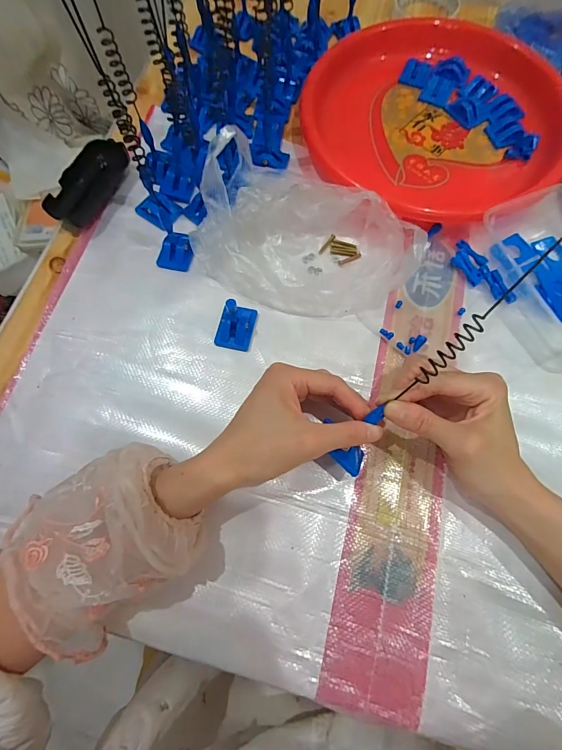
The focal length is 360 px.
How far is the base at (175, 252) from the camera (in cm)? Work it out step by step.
Edge pixels: (181, 233), (172, 270)
Actual span ≈ 4.0 cm
Span in the image = √((181 − 172)² + (270 − 233)²) = 38 px
Distance = focal length × actual span ÷ span in the image = 360 × 4.0 ÷ 38 = 37.9 cm
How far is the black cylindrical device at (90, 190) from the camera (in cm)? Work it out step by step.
Edge pixels: (119, 142), (61, 222)
Actual span ≈ 10.9 cm
Span in the image = √((119 − 61)² + (222 − 142)²) = 99 px
Distance = focal length × actual span ÷ span in the image = 360 × 10.9 ÷ 99 = 39.6 cm
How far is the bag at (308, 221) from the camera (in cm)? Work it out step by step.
Edge pixels: (204, 166), (416, 269)
Actual span ≈ 22.7 cm
Span in the image = √((416 − 204)² + (269 − 166)²) = 236 px
Distance = focal length × actual span ÷ span in the image = 360 × 22.7 ÷ 236 = 34.6 cm
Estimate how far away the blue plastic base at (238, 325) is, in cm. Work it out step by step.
Edge pixels: (235, 300), (221, 347)
Actual span ≈ 4.8 cm
Span in the image = √((235 − 221)² + (347 − 300)²) = 49 px
Distance = focal length × actual span ÷ span in the image = 360 × 4.8 ÷ 49 = 35.3 cm
